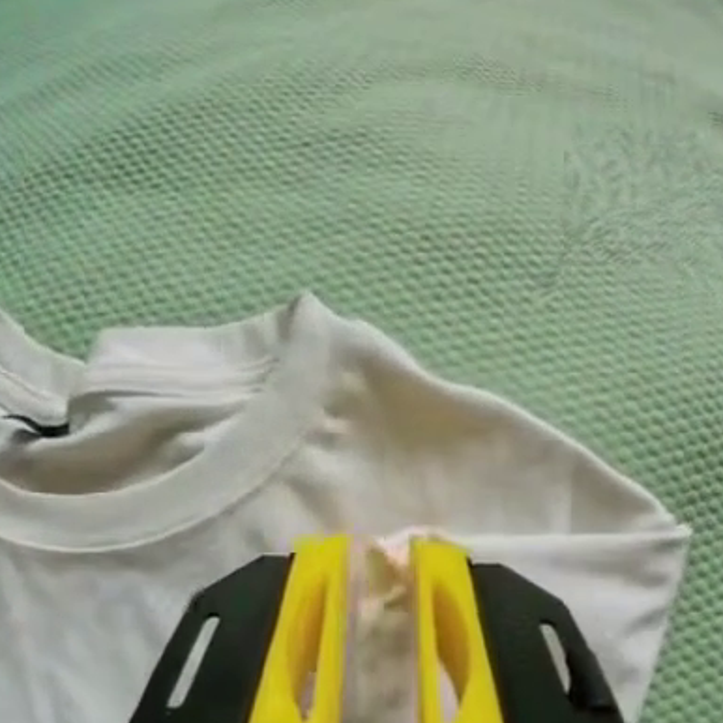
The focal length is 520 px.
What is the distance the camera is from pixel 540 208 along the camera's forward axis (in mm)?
319

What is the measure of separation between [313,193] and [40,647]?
0.909 feet

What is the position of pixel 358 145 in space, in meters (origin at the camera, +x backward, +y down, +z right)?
(-0.336, -0.140, -0.003)

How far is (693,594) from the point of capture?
8.03 inches

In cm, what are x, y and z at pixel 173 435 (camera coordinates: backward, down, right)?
(-22.1, 2.8, -8.2)

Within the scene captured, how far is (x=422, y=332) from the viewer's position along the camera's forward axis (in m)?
0.264

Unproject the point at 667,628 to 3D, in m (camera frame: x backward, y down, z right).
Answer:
(-0.196, 0.114, 0.146)

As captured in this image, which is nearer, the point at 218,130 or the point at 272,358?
the point at 272,358

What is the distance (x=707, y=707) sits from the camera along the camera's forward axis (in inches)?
6.90

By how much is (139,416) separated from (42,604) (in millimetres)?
96

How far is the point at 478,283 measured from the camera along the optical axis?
11.15 inches

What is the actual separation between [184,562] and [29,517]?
8.1cm

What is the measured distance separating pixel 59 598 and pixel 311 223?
0.754ft

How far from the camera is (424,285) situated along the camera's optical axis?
0.917 ft

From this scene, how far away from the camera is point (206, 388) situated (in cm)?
23.1

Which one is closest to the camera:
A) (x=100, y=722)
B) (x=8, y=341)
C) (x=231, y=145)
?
(x=100, y=722)

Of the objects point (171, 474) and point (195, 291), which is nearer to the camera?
point (171, 474)

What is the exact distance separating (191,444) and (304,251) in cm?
12.3

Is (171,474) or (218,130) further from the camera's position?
(218,130)

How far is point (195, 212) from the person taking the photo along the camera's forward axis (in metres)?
0.304

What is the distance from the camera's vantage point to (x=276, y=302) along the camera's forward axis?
0.893 ft

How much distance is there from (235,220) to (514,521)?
0.725 feet

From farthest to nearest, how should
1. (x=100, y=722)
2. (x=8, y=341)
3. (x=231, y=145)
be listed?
(x=231, y=145), (x=8, y=341), (x=100, y=722)
